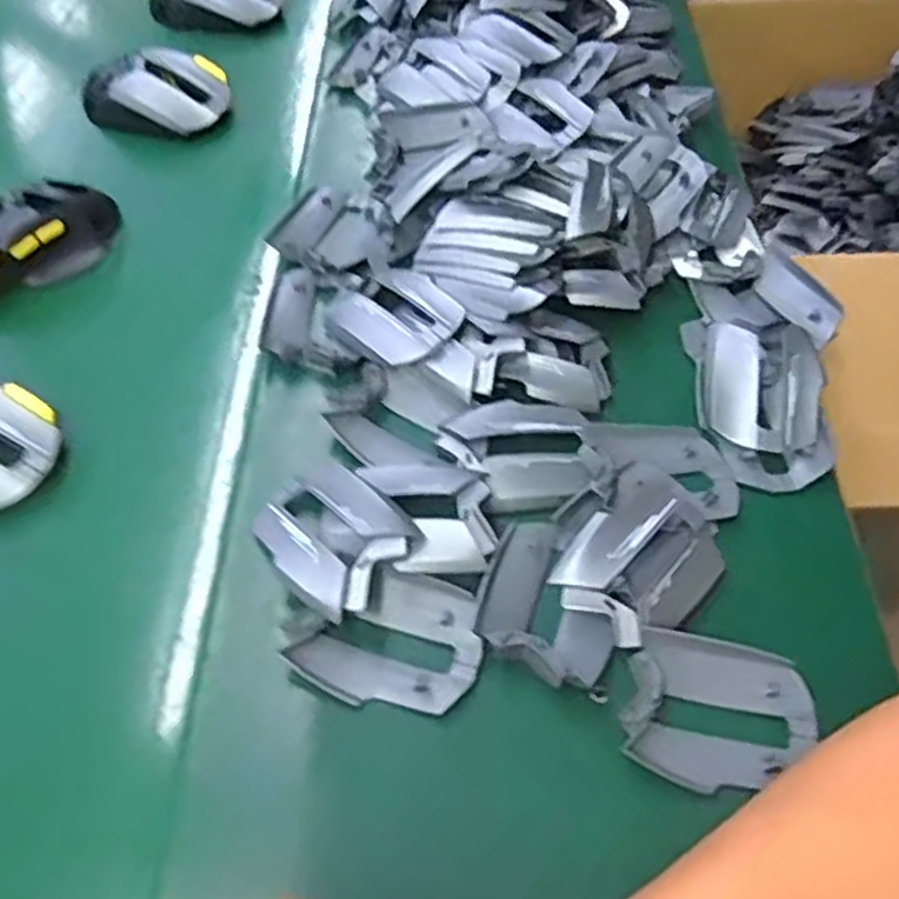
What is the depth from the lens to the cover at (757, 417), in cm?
45.4
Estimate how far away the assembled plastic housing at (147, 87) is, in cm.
61.8
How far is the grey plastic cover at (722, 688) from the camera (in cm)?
35.2
